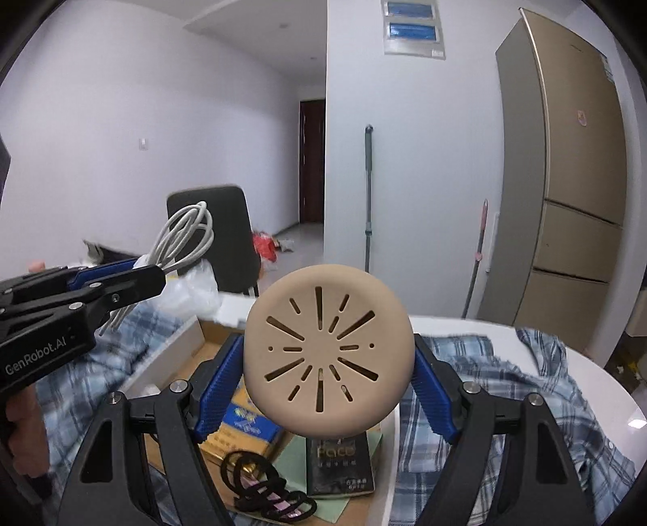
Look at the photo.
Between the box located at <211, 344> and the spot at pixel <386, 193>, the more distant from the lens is the spot at pixel <386, 193>.
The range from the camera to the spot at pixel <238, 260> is 42 inches.
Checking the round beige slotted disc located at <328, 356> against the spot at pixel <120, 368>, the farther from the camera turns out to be the spot at pixel <120, 368>.
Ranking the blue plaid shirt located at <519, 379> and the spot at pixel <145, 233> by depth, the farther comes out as the spot at pixel <145, 233>.
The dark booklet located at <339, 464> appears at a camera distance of 6 inches.
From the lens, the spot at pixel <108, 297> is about 4 inches away.
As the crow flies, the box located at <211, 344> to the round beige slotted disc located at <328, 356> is 10 inches.
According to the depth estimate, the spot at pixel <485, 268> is 46 inches from the camera.
